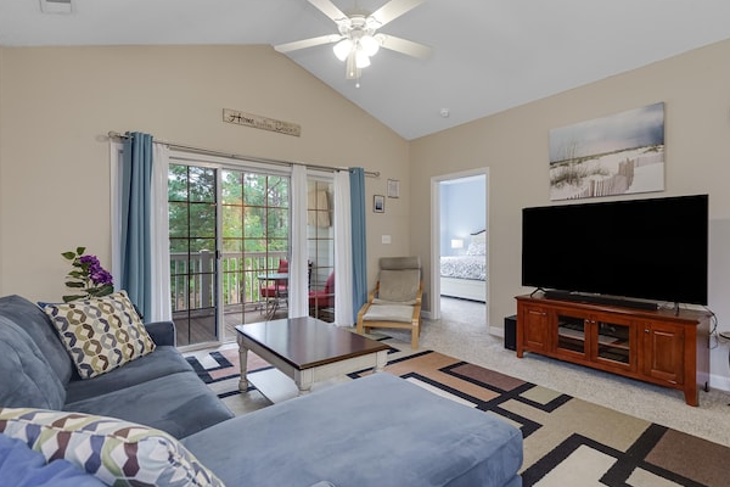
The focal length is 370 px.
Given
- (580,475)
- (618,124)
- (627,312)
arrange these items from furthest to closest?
(618,124) → (627,312) → (580,475)

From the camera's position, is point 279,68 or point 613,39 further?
point 279,68

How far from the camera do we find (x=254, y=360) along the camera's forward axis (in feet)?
11.7

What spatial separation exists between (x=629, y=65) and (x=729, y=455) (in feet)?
10.0

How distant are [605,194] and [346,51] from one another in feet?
8.92

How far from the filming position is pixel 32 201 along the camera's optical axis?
3073 mm

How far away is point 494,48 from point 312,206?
2.73 meters

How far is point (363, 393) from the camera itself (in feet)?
5.38

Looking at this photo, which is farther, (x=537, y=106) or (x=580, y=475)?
(x=537, y=106)

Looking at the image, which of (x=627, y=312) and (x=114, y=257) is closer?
(x=627, y=312)

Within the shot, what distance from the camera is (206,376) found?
3.19 metres

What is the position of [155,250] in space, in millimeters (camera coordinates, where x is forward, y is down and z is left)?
(3525, 63, 1988)

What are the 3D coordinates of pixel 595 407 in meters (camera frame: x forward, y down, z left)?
(2.54, 1.14, -1.61)

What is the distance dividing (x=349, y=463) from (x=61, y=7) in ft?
11.3

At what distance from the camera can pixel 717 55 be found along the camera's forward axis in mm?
2815

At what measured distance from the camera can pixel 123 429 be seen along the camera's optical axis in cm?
71

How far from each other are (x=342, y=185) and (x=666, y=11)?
349 centimetres

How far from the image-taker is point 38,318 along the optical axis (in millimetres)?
1914

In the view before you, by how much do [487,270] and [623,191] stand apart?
168cm

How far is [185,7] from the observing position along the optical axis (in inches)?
120

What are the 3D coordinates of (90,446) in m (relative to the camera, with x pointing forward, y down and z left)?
(0.67, 0.36, 0.49)

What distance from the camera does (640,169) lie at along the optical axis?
10.6ft

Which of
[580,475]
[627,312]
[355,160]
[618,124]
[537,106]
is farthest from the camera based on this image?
[355,160]
